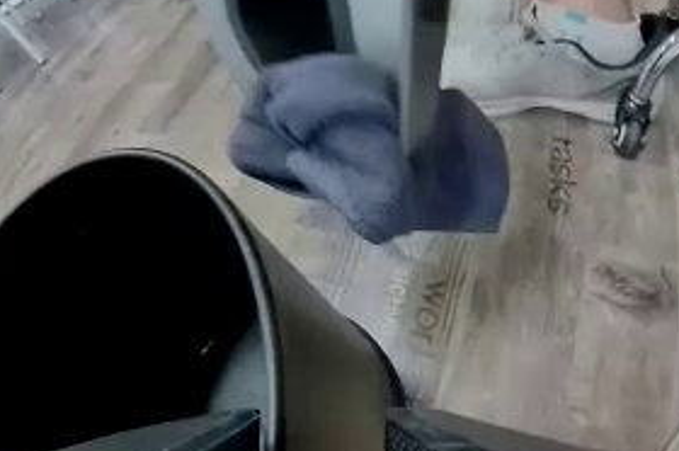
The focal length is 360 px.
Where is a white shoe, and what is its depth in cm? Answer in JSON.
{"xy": [554, 61], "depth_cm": 32.4}
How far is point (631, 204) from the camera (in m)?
0.305
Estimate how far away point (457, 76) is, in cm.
39.8
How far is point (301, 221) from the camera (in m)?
0.415
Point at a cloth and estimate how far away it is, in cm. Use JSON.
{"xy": [316, 129], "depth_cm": 9.7}
